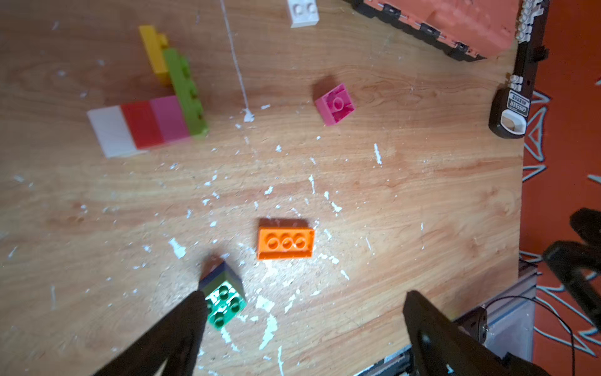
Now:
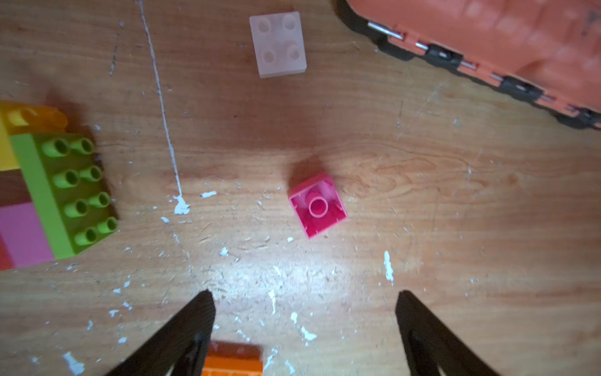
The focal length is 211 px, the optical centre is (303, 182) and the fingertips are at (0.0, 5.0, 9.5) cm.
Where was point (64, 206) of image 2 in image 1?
[193, 99]
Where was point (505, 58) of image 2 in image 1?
[420, 11]
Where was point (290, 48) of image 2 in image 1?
[310, 5]
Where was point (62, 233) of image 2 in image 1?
[195, 116]
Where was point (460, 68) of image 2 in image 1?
[400, 18]
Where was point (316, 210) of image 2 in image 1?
[337, 106]
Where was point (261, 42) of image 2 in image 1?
[293, 2]
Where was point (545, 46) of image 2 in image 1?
[436, 2]
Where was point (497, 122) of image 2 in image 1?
[421, 59]
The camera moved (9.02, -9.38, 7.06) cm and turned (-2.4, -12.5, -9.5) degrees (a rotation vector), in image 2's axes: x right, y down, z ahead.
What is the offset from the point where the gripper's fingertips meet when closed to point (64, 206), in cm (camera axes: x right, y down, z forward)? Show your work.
Match in image 1: (193, 99)
Lens distortion: small
Corrected for the turn = (193, 99) rotated by (2.4, 12.5, 9.5) degrees = (259, 83)
Shift in x = 259 - 64 = 195 px
Pixels from centre = 259 - 303 = -44 px
Depth = (focal length × move right - pixels from centre × move ahead) / shift = (211 × 9.02 - (-44) × 7.06) / 195 = (1903.22 - (-310.64)) / 195 = 2213.86 / 195 = 11.4 cm
Right of the camera = (x - centre x) × depth / focal length = (64 - 303) × 11.4 / 211 = -12.9 cm
Down from the camera = (y - centre y) × depth / focal length = (206 - 182) × 11.4 / 211 = 1.3 cm
From the fingertips = (right, down, depth) - fingertips = (-12.9, 1.3, 11.4) - (0.0, 5.0, 9.5) = (-12.9, -3.7, 1.9) cm
Between the fingers? no
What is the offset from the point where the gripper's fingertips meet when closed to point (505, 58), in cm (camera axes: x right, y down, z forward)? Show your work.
Match in image 1: (420, 11)
Lens distortion: small, but non-square pixels can throw off triangulation
Depth by eye ≈ 12.3 cm
Right of the camera ≈ 11.8 cm
Down from the camera ≈ -6.8 cm
From the fingertips = (right, down, depth) - fingertips = (11.8, -6.8, 12.3) - (0.0, 5.0, 9.5) = (11.8, -11.8, 2.8) cm
Between the fingers? no
